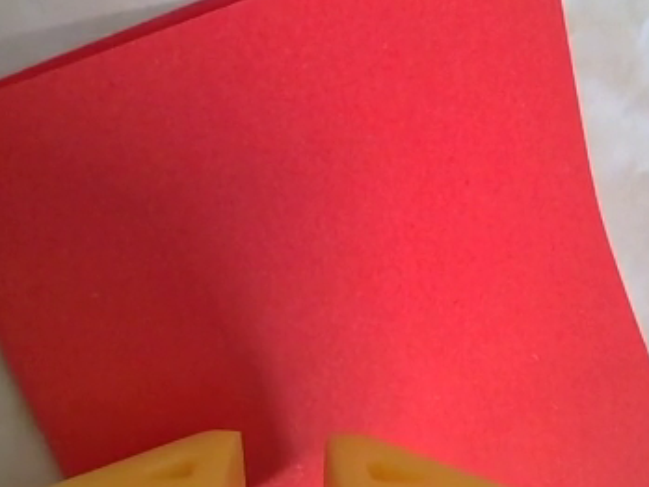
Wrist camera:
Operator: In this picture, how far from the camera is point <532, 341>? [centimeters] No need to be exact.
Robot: It's roughly 13 cm from the lens.
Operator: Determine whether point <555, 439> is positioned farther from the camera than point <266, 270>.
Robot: Yes
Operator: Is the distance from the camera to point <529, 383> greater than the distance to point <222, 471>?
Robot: Yes
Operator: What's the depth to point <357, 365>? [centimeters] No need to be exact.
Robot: Maybe 10 cm.
